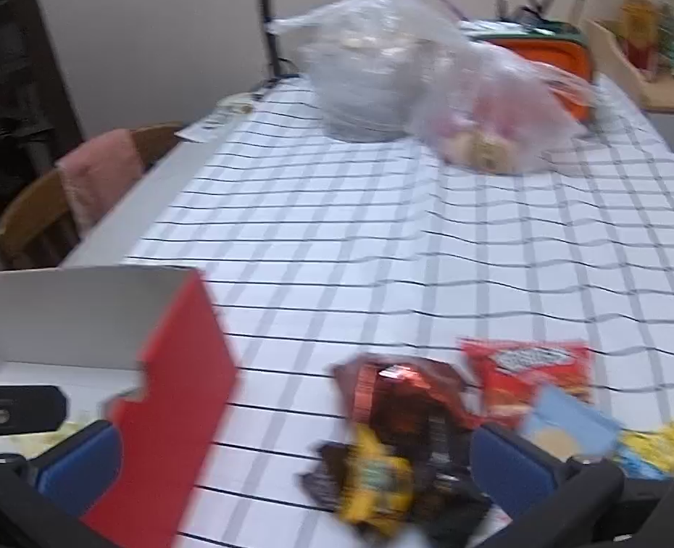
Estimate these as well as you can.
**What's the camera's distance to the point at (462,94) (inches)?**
~24.8 inches

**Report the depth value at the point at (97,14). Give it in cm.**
~111.3 centimetres

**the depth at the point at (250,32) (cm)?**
~109.8 centimetres

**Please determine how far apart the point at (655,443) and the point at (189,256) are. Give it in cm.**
~49.5 centimetres

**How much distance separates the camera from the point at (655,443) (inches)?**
~11.5 inches

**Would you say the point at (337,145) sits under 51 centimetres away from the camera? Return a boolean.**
False

